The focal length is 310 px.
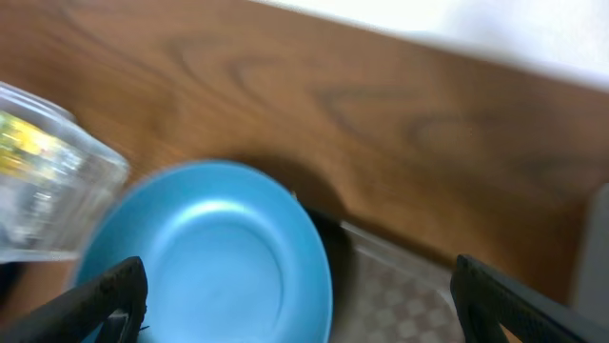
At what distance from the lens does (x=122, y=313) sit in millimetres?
82

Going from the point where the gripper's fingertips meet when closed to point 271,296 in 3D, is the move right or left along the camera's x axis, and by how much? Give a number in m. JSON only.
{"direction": "left", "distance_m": 0.025}

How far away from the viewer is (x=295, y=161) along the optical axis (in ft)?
0.987

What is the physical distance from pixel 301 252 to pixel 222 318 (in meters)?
0.088

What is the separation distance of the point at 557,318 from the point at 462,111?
27.3 cm

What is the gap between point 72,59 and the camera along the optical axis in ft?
1.246

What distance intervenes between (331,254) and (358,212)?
0.044m

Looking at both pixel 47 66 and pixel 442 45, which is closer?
pixel 442 45

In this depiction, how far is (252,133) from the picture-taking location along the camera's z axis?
31.6 centimetres

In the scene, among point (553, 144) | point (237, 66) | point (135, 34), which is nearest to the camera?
point (553, 144)

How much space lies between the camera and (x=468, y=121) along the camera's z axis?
292 mm

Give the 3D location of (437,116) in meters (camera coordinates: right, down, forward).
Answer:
(0.131, -0.051, 0.298)

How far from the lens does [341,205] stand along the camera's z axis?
28.1 centimetres

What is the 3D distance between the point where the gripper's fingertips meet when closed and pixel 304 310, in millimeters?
164

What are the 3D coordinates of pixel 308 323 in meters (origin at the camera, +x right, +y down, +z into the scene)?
(0.005, 0.116, 0.231)

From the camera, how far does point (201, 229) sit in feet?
0.933

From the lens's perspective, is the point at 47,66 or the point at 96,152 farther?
the point at 47,66

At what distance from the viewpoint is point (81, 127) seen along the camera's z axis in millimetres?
345

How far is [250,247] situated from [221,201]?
5.0 cm

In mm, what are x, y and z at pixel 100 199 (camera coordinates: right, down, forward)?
(-187, 28, 284)

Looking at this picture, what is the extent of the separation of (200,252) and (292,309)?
9.8 centimetres

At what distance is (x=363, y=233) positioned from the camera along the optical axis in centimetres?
26.8

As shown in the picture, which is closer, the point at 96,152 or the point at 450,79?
the point at 96,152

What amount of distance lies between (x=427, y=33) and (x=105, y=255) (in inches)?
14.06

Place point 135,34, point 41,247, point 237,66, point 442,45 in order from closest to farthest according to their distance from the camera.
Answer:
point 41,247
point 442,45
point 237,66
point 135,34

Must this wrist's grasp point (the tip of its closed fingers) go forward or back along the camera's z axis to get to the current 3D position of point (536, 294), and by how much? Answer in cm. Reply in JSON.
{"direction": "back", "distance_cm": 2.7}

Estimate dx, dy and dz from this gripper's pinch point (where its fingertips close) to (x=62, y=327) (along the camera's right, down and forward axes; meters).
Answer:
(-0.046, -0.004, -0.035)
